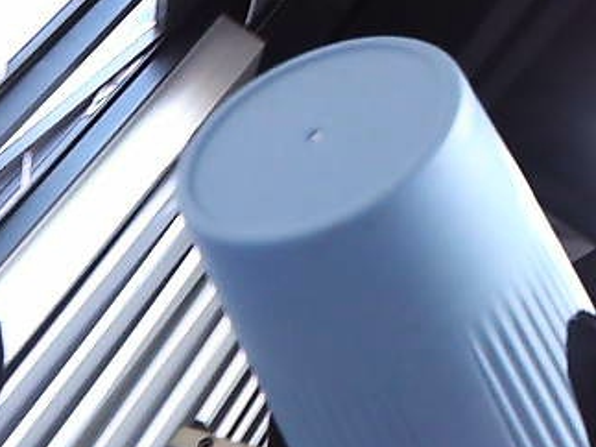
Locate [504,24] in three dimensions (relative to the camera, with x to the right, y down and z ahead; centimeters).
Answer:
(68.7, -66.1, 276.4)

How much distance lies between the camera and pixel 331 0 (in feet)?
10.366

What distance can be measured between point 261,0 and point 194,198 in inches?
122.21

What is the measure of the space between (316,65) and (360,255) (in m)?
0.078

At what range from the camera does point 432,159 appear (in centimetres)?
16.8

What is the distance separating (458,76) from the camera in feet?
0.622

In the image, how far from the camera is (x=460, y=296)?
169 mm

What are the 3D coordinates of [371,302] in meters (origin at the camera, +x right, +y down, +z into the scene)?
(0.015, 0.016, 0.168)

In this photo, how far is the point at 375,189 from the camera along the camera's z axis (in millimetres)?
166

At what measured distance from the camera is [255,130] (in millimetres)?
203

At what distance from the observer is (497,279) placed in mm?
173

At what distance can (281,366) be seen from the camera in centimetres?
18.3

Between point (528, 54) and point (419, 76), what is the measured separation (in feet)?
9.190

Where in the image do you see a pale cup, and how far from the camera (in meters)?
(393, 320), 0.169 meters

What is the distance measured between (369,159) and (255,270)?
0.109 feet
